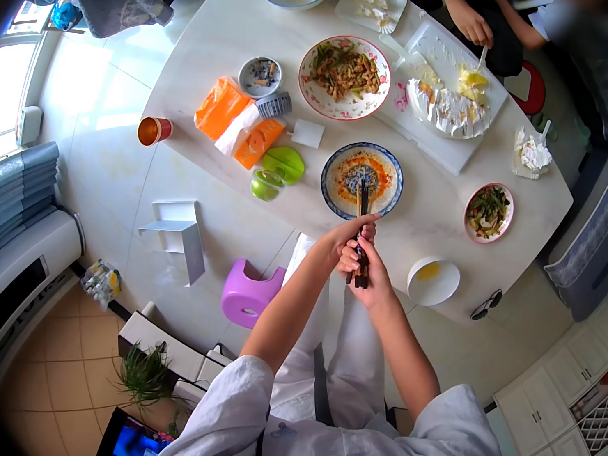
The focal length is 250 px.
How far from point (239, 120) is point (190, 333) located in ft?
4.708

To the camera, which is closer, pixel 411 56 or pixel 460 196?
pixel 411 56

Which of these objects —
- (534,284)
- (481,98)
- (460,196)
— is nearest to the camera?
(481,98)

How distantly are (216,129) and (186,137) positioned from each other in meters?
0.117

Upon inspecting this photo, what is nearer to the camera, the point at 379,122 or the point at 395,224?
the point at 379,122

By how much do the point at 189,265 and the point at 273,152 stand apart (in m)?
0.745

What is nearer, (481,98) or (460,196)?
(481,98)

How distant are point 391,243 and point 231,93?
530 millimetres

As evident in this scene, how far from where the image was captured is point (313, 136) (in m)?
0.511

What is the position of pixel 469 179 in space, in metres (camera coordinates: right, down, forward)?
(0.416, -0.125, 0.534)

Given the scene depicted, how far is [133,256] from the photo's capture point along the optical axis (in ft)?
4.172

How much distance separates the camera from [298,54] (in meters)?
0.459

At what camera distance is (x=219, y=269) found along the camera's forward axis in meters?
1.261

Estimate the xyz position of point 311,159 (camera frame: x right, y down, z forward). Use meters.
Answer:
(0.016, -0.156, 0.559)

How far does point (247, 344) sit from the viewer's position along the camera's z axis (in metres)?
0.304

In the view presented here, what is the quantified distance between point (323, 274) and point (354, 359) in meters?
0.292

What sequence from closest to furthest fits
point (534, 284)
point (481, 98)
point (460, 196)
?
point (481, 98) → point (460, 196) → point (534, 284)

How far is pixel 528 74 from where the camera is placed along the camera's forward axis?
0.530m

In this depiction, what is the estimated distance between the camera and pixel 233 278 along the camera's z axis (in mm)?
1111

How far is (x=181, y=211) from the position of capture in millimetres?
1119

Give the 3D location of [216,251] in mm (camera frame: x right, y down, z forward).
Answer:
(-455, 122, 1247)

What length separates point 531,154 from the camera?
0.426m

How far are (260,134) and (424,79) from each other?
0.376m
